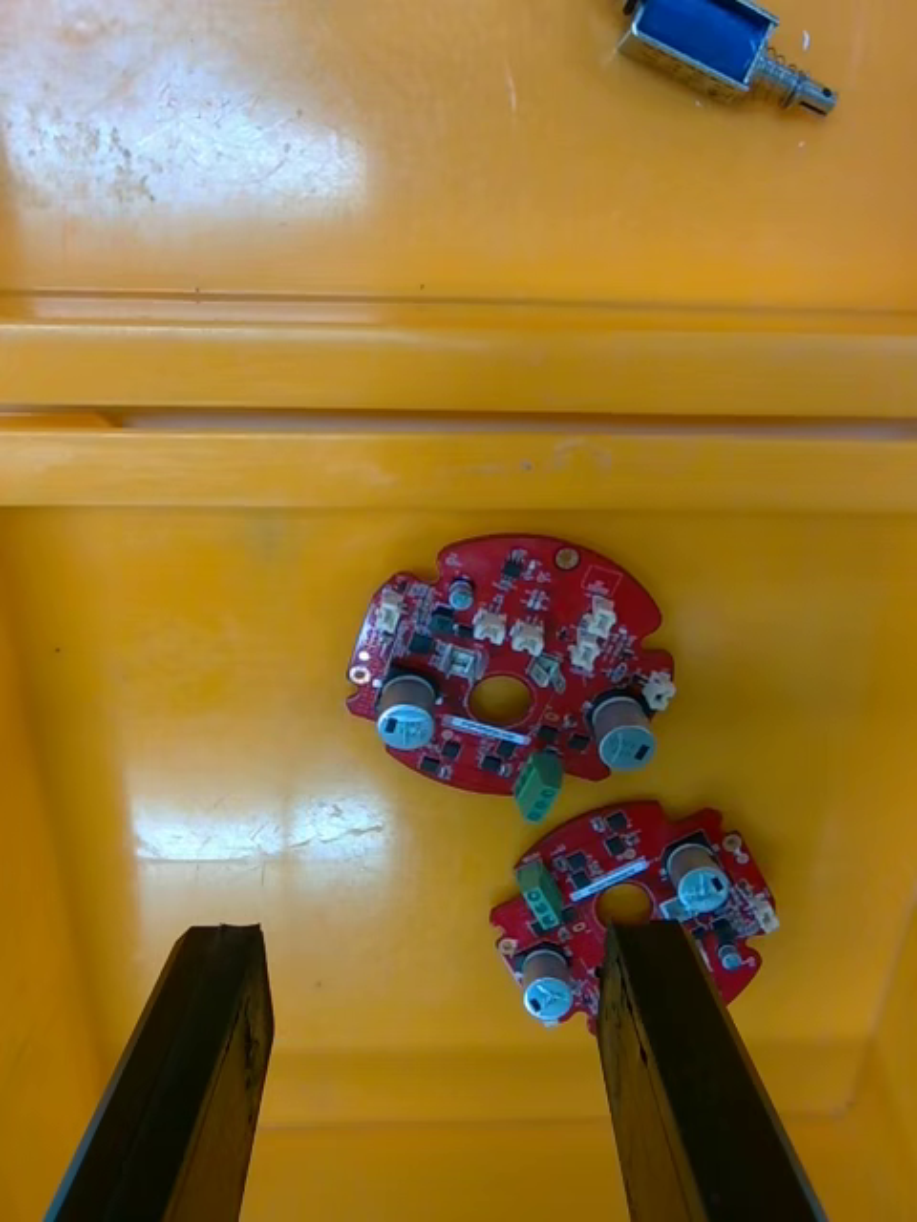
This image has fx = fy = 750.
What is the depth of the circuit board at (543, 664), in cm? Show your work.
Actual size ≈ 9.3 cm
Edges: (350, 664), (671, 664)
Apparent size = 671 − 350 = 321 px
Distance = focal length × actual size / apparent size = 750 × 9.3 / 321 = 21.7 cm
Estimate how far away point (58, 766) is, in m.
0.24
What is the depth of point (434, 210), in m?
0.18
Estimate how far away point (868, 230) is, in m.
0.19
